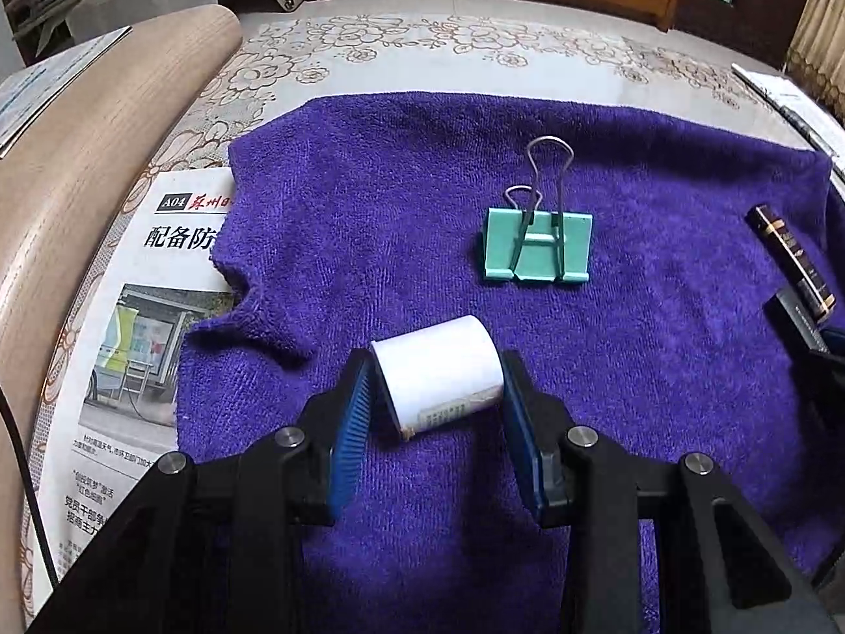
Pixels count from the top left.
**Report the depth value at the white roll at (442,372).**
101 mm

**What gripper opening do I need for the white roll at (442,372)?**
31 mm

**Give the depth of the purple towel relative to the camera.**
152 mm

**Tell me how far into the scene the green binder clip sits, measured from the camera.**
146 mm

